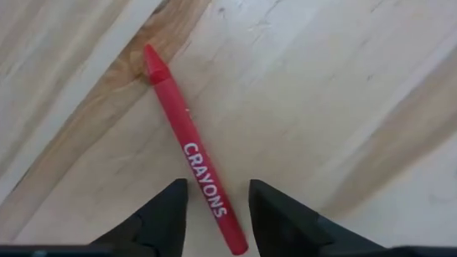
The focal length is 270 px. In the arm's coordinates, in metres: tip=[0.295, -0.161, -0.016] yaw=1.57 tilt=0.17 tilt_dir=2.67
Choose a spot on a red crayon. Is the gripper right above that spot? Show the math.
Red crayon: at (194, 148)
Where the gripper would land: (222, 193)
Error right in the image ≈ -0.011 m
Error up in the image ≈ 0.020 m
Image right, in the arm's axes = (cos(yaw), sin(yaw)) = (cos(1.57), sin(1.57)) = (0.001, 1.000)
Image up, in the arm's axes = (-sin(yaw), cos(yaw)) = (-1.000, 0.001)
Move = error right × image right + error up × image up = -0.011 × (0.001, 1.000) + 0.020 × (-1.000, 0.001) = (-0.020, -0.011) m
New position = tip + move = (0.295, -0.161) + (-0.020, -0.011) = (0.275, -0.172) m
Distance to move = √((-0.020)² + (-0.011)²) = 0.023 m
Lined up (within 0.02 m)? 0.023 ≥ 0.02, so no
